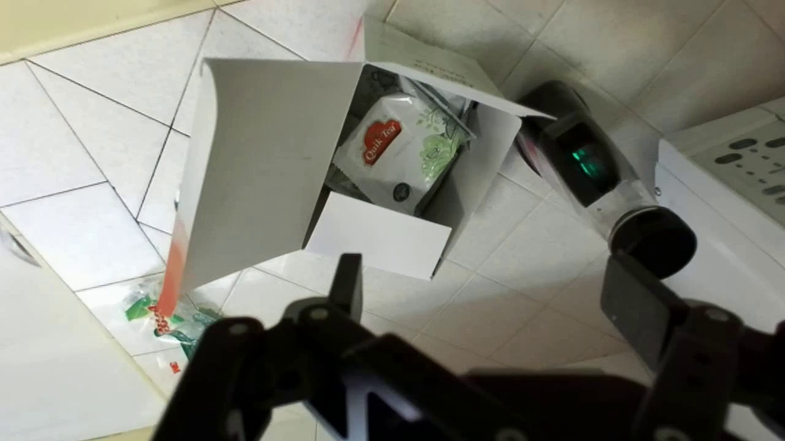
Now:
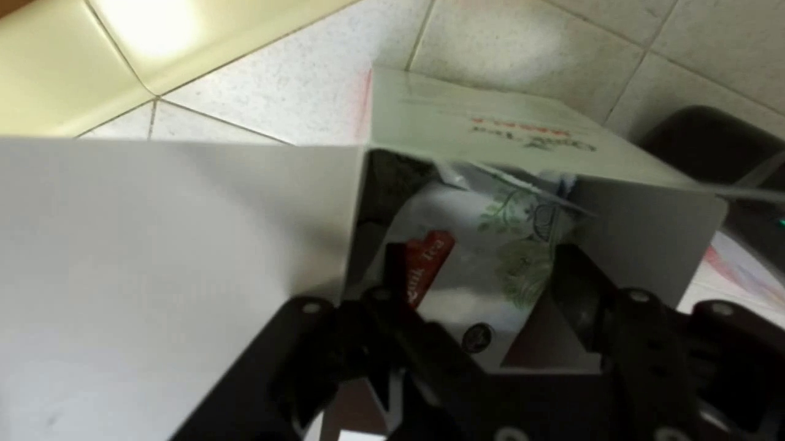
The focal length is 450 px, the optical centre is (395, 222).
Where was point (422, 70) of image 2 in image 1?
[393, 23]
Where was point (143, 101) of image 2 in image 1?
[208, 8]
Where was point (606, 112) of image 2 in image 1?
[506, 74]
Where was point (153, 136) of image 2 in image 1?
[209, 32]
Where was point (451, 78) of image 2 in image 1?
[411, 32]
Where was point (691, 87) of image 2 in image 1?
[559, 68]
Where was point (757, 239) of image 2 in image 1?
[554, 155]
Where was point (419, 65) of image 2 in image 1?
[392, 20]
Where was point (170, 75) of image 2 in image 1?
out of view
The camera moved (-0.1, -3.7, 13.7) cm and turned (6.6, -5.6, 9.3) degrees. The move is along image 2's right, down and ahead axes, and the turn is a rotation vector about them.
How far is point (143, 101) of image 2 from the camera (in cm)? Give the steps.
Match in image 1: (208, 8)
Lens distortion: small
Without the rotation = (208, 8) rotated by (-6.6, 5.6, -9.3) degrees = (239, 101)
Parallax in x = 239 - 143 = 96 px
Pixels from centre = 239 - 395 = -156 px
Depth = (focal length · move right - pixels from centre · move ahead) / parallax = (450 · (-0.1) - (-156) · 13.7) / 96 = (-45 - (-2137.2)) / 96 = 2092.2 / 96 = 21.8 cm
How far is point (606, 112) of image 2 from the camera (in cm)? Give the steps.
Match in image 1: (506, 74)
Lens distortion: small
Without the rotation = (506, 74) rotated by (-6.6, 5.6, -9.3) degrees = (528, 107)
Parallax in x = 528 - 606 = -78 px
Pixels from centre = 528 - 395 = 133 px
Depth = (focal length · move right - pixels from centre · move ahead) / parallax = (450 · (-0.1) - 133 · 13.7) / (-78) = (-45 - 1822.1) / (-78) = -1867.1 / (-78) = 23.9 cm
